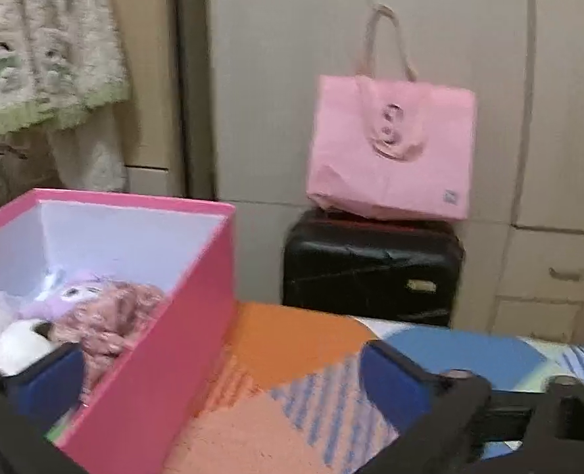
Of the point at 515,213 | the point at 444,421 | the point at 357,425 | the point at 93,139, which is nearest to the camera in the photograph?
the point at 444,421

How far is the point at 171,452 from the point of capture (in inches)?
11.81

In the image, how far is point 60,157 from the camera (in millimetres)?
1176

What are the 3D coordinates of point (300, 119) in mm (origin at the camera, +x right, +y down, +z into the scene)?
(21, -257, 1058)

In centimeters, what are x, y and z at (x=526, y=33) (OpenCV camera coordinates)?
(51.0, -42.3, 89.3)

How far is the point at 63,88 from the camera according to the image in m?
1.005

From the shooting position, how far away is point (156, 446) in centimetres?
27.6

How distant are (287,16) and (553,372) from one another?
33.99 inches

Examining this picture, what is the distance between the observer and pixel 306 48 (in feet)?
3.260

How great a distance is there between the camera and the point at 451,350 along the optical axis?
0.416m

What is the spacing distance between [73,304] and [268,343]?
16.8cm

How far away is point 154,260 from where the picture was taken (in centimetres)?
43.6

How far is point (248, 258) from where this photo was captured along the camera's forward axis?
122.0cm

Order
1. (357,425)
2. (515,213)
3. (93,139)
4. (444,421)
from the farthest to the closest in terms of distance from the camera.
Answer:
(93,139)
(515,213)
(357,425)
(444,421)

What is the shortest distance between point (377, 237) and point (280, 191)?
0.292 meters

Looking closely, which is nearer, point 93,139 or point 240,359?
point 240,359

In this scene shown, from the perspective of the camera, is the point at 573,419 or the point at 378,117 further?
the point at 378,117

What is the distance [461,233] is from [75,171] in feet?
3.236

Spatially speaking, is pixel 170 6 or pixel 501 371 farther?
pixel 170 6

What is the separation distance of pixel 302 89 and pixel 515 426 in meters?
1.014

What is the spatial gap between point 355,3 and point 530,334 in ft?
2.992

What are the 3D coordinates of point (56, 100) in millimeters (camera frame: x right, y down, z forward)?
(-522, -313, 988)

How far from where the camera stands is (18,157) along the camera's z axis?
129.9 centimetres
